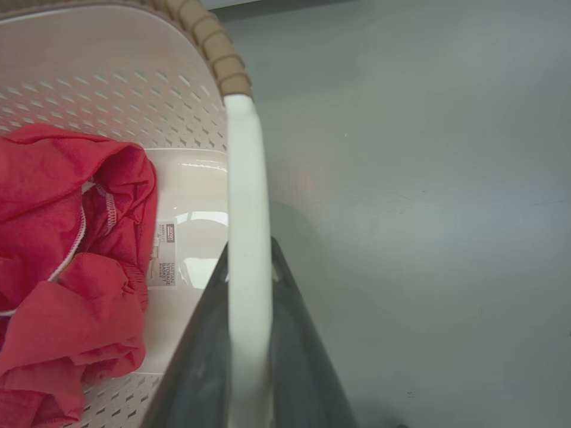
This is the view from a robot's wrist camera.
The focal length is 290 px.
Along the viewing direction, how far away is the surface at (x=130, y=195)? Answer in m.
0.215 metres
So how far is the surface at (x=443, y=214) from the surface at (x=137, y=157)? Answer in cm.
25.3 centimetres
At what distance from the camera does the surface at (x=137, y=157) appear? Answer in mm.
215 millimetres
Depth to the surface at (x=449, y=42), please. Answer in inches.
14.7 inches
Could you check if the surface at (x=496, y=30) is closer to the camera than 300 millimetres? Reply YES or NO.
NO
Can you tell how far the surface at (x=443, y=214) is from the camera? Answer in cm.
25.7 centimetres
